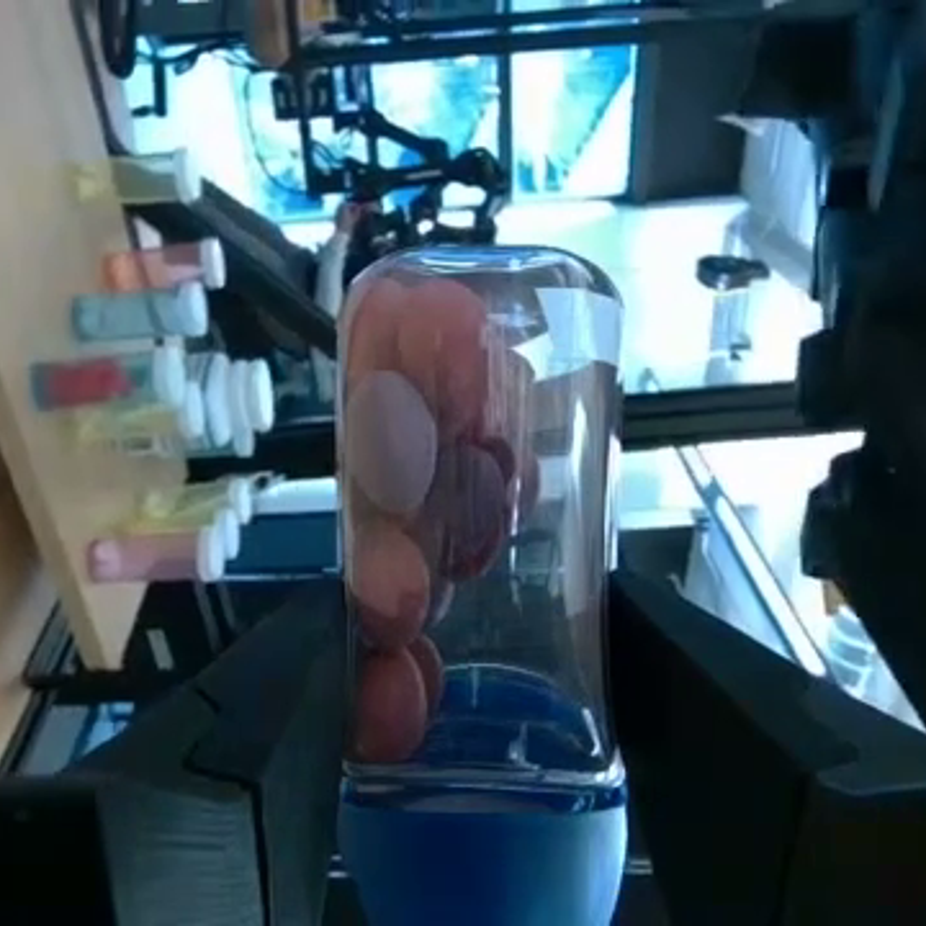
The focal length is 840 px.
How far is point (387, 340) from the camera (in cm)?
9.0
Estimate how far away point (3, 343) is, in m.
0.338
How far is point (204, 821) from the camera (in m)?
0.049
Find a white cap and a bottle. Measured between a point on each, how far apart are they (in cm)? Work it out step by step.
White cap: pixel (168, 376), depth ≈ 36.0 cm
Bottle: pixel (482, 832), depth ≈ 8.6 cm
Offset across the image ≈ 13.2 cm
Depth offset = 36.0 − 8.6 = 27.4 cm
Total distance = √(offset across the image² + depth offset²) = √(13.2² + 27.4²) = 30.4 cm
